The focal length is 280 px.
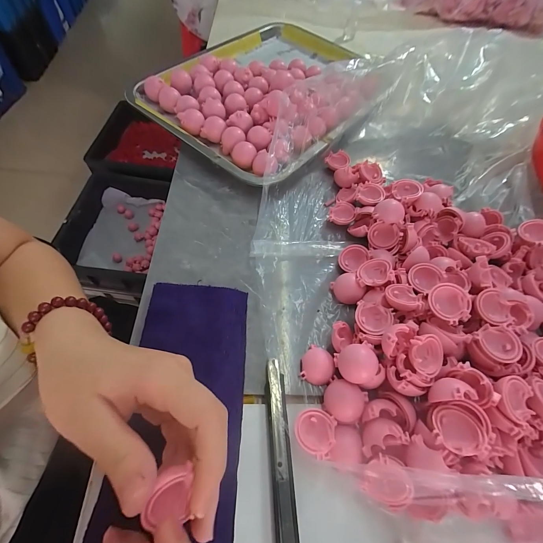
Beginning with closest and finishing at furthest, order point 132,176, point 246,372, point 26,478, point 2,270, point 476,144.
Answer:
point 246,372 → point 2,270 → point 26,478 → point 476,144 → point 132,176

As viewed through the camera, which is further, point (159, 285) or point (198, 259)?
point (198, 259)

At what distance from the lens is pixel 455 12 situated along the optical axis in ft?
2.06

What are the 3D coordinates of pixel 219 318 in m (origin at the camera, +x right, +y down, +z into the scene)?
(-0.044, 0.040, 0.239)

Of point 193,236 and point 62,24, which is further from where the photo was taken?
point 62,24

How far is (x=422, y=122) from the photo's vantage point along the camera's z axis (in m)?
0.36

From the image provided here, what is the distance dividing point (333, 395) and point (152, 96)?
0.42 meters

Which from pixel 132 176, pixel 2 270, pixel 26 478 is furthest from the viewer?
pixel 132 176

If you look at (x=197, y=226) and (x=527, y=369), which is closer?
(x=527, y=369)

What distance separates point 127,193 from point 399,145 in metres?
0.95

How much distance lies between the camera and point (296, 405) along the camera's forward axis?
219 mm

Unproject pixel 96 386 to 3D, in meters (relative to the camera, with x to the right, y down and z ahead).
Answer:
(-0.092, 0.061, 0.148)

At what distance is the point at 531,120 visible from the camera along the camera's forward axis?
0.35 metres

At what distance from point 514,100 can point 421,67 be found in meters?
0.12

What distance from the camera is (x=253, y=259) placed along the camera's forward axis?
11.10 inches

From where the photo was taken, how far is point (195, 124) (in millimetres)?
340

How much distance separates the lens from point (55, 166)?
177.6 cm

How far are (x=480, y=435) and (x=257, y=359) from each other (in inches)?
6.22

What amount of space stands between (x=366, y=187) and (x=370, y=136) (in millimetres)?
133

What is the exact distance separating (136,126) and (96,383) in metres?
1.35

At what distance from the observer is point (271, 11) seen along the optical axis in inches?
20.78

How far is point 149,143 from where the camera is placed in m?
1.19

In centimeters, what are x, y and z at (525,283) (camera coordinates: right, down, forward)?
(25.0, 1.2, 27.6)
